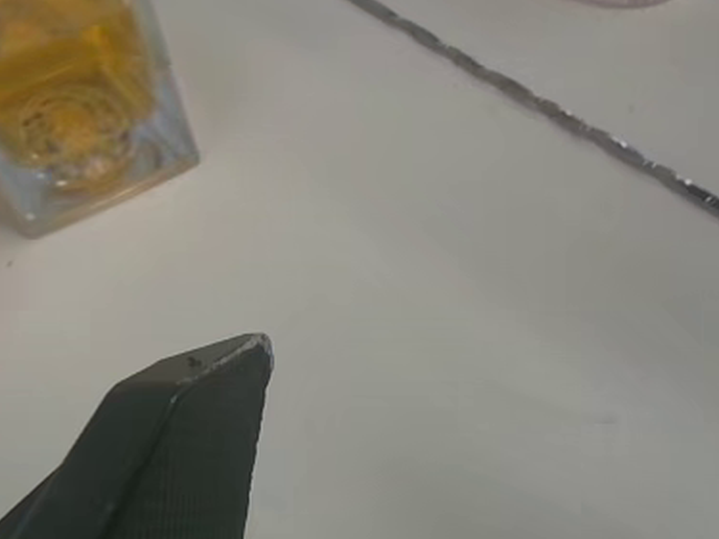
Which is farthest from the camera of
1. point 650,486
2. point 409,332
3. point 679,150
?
point 679,150

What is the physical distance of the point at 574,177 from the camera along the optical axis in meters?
0.213

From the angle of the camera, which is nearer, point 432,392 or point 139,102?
point 432,392

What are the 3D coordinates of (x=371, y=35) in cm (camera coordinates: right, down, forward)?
(0.4, -8.1, 26.7)

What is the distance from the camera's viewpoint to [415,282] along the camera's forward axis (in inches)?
7.57

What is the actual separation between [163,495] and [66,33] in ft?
0.488

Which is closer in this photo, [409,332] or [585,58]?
[409,332]

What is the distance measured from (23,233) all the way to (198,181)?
0.155 feet

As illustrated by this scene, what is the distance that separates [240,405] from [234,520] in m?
0.013

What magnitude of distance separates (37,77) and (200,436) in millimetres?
140

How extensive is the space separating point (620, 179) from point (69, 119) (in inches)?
5.80

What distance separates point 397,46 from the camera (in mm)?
262

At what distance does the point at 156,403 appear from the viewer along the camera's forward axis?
0.076 metres

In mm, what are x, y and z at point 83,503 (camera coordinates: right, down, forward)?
(-22, 19, 65)

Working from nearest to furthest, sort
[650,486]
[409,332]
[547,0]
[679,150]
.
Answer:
[650,486] → [409,332] → [679,150] → [547,0]

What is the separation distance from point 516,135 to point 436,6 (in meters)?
0.076

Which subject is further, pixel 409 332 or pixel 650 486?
pixel 409 332

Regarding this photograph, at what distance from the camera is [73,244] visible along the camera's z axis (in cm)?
21.2

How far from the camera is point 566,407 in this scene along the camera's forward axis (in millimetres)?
164

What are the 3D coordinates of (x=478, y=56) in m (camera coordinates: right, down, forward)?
(0.040, -0.072, 0.255)

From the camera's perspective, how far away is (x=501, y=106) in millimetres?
236

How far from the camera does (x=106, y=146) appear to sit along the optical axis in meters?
0.210

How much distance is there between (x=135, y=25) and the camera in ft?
0.659
